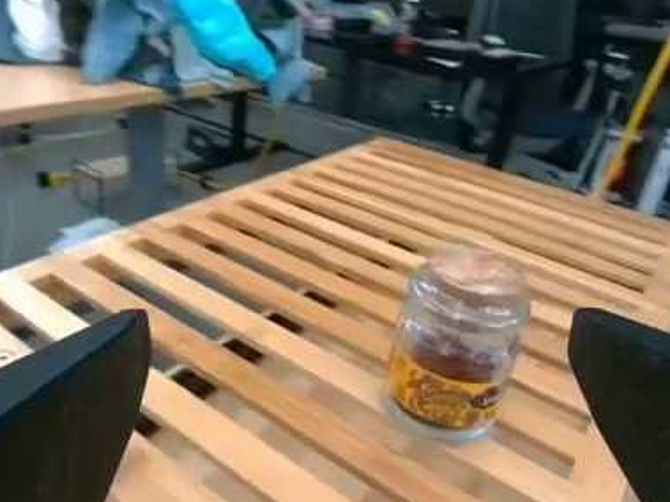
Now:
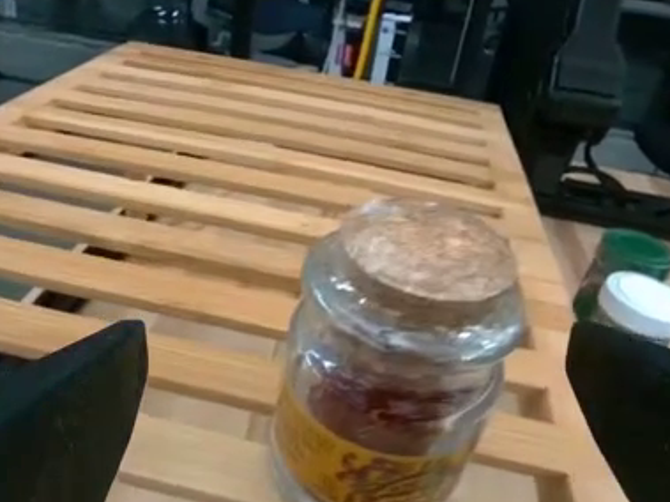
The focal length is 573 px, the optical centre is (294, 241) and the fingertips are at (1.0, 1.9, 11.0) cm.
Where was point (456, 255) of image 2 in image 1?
[488, 276]
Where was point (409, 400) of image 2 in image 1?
[456, 346]
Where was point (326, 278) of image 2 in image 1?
[424, 280]
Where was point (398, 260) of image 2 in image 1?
[454, 272]
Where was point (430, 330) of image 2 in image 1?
[470, 309]
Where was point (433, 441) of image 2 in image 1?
[463, 370]
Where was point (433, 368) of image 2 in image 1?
[472, 329]
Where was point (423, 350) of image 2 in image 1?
[466, 319]
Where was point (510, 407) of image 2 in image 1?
[563, 421]
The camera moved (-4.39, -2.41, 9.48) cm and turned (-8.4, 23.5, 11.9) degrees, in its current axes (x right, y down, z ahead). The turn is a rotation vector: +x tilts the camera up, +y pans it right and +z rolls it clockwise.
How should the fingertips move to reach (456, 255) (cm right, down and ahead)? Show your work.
Same point in image 1: (488, 276)
Lens distortion: small
Corrected for the turn = (488, 276) rotated by (8.4, -23.5, -11.9) degrees = (242, 177)
Shift in x = 242 − 456 = -214 px
Pixels from centre = 242 − 294 = -52 px
Depth = (focal length × move right − pixels from centre × move ahead) ÷ shift = (573 × (-4.39) − (-52) × 9.48) ÷ (-214) = (-2515.47 − (-492.96)) ÷ (-214) = -2022.51 ÷ (-214) = 9.5 cm
Right of the camera = (x − centre x) × depth ÷ focal length = (456 − 294) × 9.5 ÷ 573 = 2.7 cm
Down from the camera = (y − centre y) × depth ÷ focal length = (255 − 241) × 9.5 ÷ 573 = 0.2 cm
From the fingertips = (right, down, depth) − fingertips = (2.7, 0.2, 9.5) − (1.0, 1.9, 11.0) = (1.7, -1.7, -1.5) cm
Would the fingertips close on that exact spot? no
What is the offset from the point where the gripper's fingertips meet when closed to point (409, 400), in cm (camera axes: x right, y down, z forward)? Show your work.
Same point in image 1: (456, 346)
Lens distortion: small
Corrected for the turn = (456, 346) rotated by (8.4, -23.5, -11.9) degrees = (226, 248)
Shift in x = 226 − 409 = -183 px
Pixels from centre = 226 − 294 = -68 px
Depth = (focal length × move right − pixels from centre × move ahead) ÷ shift = (573 × (-4.39) − (-68) × 9.48) ÷ (-183) = (-2515.47 − (-644.64)) ÷ (-183) = -1870.83 ÷ (-183) = 10.2 cm
Right of the camera = (x − centre x) × depth ÷ focal length = (409 − 294) × 10.2 ÷ 573 = 2.0 cm
Down from the camera = (y − centre y) × depth ÷ focal length = (400 − 241) × 10.2 ÷ 573 = 2.8 cm
From the fingertips = (right, down, depth) − fingertips = (2.0, 2.8, 10.2) − (1.0, 1.9, 11.0) = (1.0, 0.9, -0.8) cm
Would the fingertips close on that exact spot? yes
